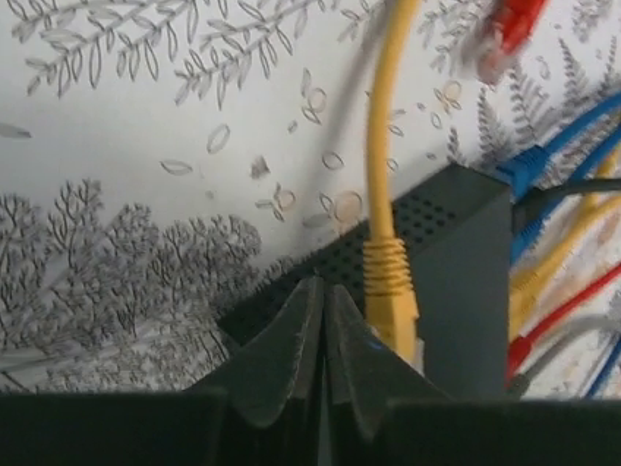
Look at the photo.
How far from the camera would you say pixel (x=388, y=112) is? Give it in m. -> 0.158
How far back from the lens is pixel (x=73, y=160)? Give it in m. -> 0.119
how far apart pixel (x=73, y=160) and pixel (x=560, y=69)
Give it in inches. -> 7.3
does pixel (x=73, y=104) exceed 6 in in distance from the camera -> No
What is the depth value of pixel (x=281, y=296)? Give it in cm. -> 16.3
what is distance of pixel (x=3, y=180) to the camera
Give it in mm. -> 113
